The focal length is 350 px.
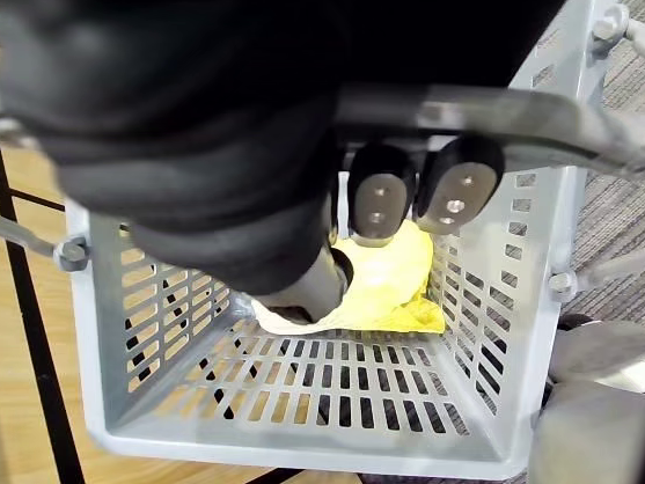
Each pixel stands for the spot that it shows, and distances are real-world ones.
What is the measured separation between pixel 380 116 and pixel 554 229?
181 millimetres

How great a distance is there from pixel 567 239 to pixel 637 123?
14.6 centimetres

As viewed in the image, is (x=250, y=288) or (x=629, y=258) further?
(x=629, y=258)

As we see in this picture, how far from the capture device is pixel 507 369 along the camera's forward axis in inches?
9.29

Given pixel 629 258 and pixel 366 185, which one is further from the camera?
pixel 629 258

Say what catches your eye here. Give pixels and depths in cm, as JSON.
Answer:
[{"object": "grey plastic basket", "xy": [303, 434], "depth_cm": 24.4}]

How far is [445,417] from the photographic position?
0.863 feet

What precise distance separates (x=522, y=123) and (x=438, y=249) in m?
0.309

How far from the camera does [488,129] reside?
7.0 centimetres

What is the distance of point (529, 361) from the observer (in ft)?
0.715

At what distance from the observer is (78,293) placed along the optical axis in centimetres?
21.9

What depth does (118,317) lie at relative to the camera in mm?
240

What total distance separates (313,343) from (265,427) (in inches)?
4.66

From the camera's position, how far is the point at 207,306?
1.187 feet

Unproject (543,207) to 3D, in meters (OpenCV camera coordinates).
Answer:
(0.130, -0.020, 0.211)

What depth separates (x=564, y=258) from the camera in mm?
203

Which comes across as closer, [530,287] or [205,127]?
[205,127]

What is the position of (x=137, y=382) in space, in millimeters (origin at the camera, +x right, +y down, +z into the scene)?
(-145, 110, 267)
